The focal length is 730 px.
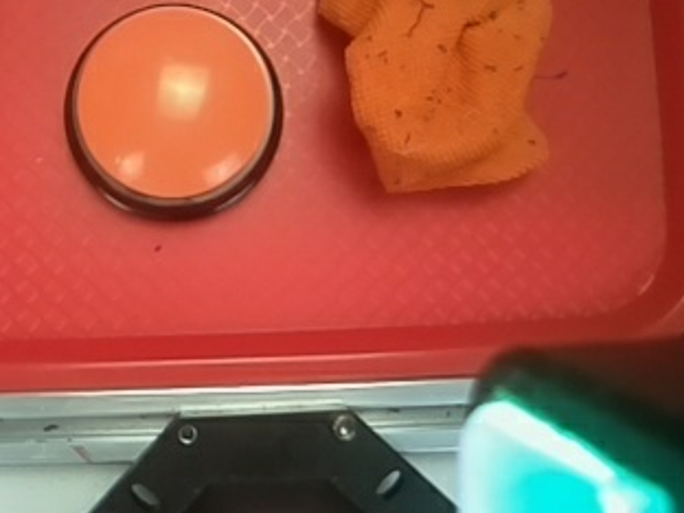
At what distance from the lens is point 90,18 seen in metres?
0.279

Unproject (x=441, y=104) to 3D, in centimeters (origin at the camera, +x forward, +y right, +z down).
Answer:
(27.4, 3.7, -5.6)

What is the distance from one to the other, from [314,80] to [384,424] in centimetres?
14.2

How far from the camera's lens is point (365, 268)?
11.85 inches

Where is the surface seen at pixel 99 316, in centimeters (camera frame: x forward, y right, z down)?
(28.0, -9.5, 2.5)

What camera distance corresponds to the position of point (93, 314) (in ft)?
0.918

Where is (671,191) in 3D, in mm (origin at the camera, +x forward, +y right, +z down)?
(325, 138, -27)

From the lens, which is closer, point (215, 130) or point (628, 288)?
point (215, 130)

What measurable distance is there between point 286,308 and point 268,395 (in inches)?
1.39

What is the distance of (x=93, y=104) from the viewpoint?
0.249 metres

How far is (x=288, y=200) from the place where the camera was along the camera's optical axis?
0.294 m

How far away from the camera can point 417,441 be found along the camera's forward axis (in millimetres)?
303

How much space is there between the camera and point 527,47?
0.922 ft

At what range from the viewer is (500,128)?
28.1cm

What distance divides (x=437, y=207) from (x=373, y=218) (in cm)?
2.7

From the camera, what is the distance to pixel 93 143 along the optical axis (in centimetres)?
24.9

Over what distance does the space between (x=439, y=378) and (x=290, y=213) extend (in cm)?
8.7

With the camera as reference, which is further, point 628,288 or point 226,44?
point 628,288

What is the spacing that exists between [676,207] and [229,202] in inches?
7.36

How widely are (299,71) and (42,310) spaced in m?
0.143
